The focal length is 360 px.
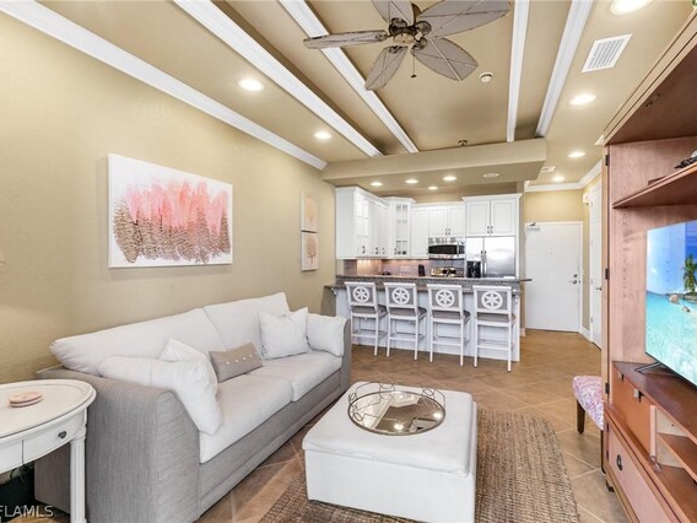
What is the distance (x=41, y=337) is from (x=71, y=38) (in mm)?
1751

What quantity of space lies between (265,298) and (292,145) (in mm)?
1911

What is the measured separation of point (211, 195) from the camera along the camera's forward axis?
317 centimetres

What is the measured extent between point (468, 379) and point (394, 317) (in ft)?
4.04

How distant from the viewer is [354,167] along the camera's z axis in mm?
4934

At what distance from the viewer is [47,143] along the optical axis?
2.09m

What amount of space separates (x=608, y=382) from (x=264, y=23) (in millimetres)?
3091

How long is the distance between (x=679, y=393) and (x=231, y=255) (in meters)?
3.24

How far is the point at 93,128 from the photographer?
7.63 ft

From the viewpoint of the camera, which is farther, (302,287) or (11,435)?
(302,287)

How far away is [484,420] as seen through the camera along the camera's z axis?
288cm

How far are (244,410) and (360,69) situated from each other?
2.75m

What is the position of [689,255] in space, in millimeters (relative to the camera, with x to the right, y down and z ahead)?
(1483, -24, 1510)

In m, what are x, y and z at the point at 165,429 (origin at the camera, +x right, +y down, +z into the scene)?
(-0.81, 0.74, 1.60)

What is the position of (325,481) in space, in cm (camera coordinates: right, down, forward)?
(-12, 115, 187)

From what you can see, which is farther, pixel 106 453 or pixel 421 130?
pixel 421 130

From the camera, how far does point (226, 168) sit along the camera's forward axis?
3402 millimetres

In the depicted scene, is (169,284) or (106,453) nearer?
(106,453)

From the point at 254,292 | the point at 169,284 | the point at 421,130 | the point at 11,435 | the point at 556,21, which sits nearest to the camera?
the point at 11,435

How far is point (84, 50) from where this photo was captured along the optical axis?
2250mm

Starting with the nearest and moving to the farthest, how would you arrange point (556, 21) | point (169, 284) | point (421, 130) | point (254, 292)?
point (556, 21) → point (169, 284) → point (254, 292) → point (421, 130)

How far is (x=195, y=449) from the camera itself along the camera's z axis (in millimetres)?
1760

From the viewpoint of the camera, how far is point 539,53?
259 cm
